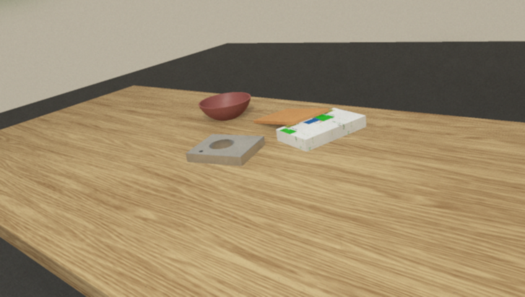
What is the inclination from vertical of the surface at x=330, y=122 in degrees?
approximately 90 degrees
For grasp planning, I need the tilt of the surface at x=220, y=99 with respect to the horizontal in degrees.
approximately 64 degrees
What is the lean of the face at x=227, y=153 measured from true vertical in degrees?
approximately 88 degrees
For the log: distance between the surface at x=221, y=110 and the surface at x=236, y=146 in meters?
approximately 0.16 m
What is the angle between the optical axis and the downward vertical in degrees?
approximately 68 degrees
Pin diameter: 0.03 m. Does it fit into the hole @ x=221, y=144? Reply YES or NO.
YES
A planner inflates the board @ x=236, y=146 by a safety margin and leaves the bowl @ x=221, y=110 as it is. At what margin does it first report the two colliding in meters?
approximately 0.09 m
